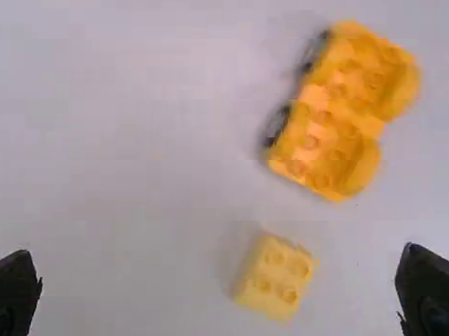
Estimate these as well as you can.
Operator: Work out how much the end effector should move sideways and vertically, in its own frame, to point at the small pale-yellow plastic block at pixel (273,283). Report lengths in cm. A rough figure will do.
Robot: Right 3 cm; down 9 cm
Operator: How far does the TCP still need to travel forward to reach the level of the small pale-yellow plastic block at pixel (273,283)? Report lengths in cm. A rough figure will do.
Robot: 8 cm
